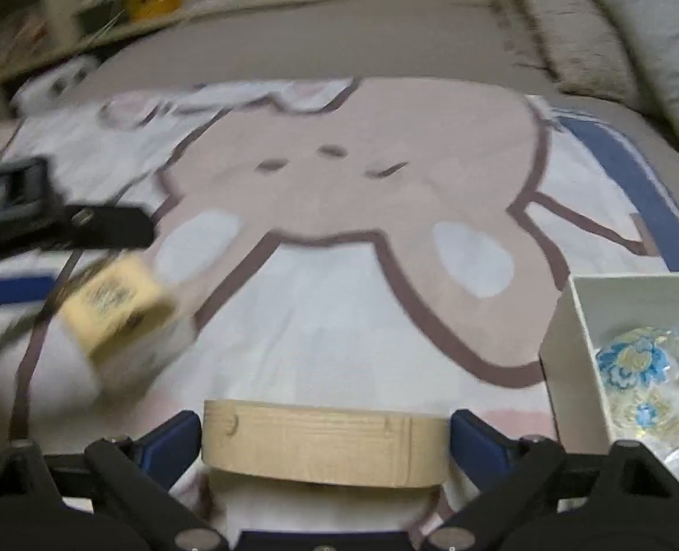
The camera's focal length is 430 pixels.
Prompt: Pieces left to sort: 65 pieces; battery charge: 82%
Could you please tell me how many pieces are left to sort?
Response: There are 65 pieces left to sort.

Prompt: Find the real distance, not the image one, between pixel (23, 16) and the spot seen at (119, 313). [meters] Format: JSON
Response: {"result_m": 1.32}

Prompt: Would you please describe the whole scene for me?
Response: A dark gripper with blue pads holds a pale, curved wooden piece above a cloth printed with a large cartoon animal. On the left, another dark device is near a yellowish block with a dark pattern on it, and on the right is an open container with blue floral items inside. Cushions and a beige surface can be seen in the background.

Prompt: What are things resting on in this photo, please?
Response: They are resting on a pale cloth printed with a cartoon animal outlined in brown.

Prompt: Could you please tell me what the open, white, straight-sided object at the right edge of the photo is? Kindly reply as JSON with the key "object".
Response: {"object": "box"}

